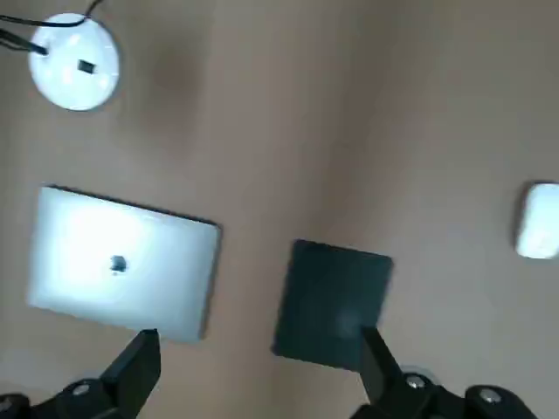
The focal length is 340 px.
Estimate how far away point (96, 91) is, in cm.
51.8
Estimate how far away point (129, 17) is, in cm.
50.5
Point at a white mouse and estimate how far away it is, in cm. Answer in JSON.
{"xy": [538, 231], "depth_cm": 49.2}
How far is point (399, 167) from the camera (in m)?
0.502
